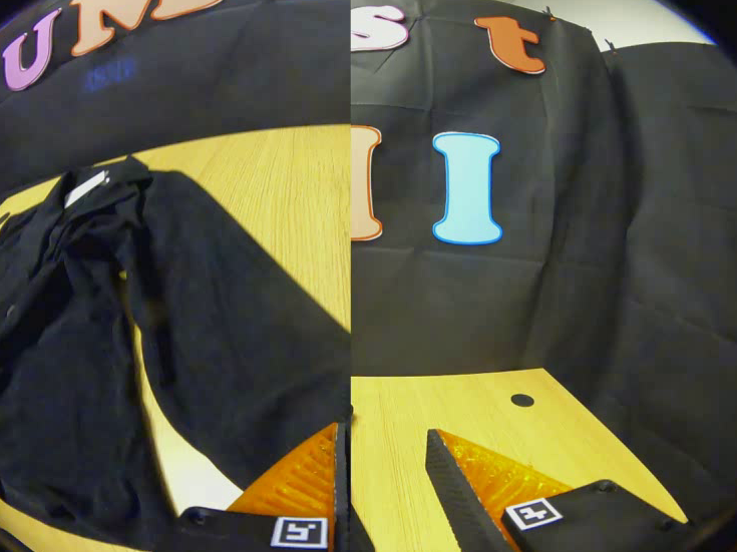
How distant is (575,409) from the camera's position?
0.540 metres

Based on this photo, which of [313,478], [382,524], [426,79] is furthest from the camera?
[426,79]

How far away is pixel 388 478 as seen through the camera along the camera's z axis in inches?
15.17

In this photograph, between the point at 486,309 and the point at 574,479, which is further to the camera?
the point at 486,309

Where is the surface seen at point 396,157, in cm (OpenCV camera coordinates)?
(6.9, -31.7, 73.2)

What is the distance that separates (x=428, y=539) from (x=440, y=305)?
0.569 m

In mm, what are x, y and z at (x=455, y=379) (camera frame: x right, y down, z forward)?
(207, 265, 715)

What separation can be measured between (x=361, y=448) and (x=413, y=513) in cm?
16.3

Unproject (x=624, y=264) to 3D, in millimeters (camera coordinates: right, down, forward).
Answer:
(748, -69, 754)

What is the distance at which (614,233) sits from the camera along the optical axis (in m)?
0.742

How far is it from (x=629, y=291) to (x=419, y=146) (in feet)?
2.411

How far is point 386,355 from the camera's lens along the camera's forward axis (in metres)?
0.764

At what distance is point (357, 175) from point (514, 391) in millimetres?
655

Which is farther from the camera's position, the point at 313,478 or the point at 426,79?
the point at 426,79

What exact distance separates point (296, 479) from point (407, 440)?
0.473 metres

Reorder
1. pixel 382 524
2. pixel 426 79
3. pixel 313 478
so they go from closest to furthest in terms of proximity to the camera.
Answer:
pixel 313 478 → pixel 382 524 → pixel 426 79

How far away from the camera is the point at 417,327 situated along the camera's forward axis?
0.759 m

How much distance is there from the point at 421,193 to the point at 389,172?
92 millimetres

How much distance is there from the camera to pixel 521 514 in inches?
2.00

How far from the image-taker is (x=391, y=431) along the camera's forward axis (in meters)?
0.508

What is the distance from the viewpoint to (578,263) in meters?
0.754

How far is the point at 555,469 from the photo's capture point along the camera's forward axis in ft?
1.226

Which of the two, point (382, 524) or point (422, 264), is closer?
point (382, 524)
